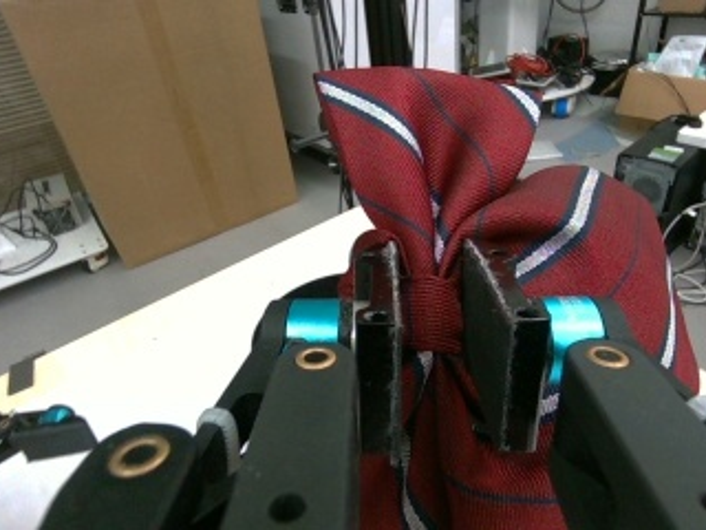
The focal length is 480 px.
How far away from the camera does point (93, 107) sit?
61.19 inches

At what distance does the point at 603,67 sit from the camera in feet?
8.924

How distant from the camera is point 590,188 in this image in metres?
0.113

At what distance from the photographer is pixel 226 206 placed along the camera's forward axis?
6.378ft

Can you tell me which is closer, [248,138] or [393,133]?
[393,133]

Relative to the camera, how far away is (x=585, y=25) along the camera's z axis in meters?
2.926

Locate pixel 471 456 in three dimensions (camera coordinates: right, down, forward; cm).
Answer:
(2.2, 3.5, 8.7)

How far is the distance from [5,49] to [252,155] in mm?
994

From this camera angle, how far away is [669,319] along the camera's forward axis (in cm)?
10.2

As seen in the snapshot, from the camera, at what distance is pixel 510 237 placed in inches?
4.12

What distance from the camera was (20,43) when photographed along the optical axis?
4.576 ft

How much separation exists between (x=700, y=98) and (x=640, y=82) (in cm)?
29.1

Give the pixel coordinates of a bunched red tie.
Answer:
[488,221]

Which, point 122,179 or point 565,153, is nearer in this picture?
point 122,179

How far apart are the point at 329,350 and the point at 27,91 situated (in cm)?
241.5

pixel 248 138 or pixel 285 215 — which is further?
pixel 285 215

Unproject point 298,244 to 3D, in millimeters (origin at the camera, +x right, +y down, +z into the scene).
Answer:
(-68, -27, 617)

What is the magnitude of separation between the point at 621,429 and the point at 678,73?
264.4 cm
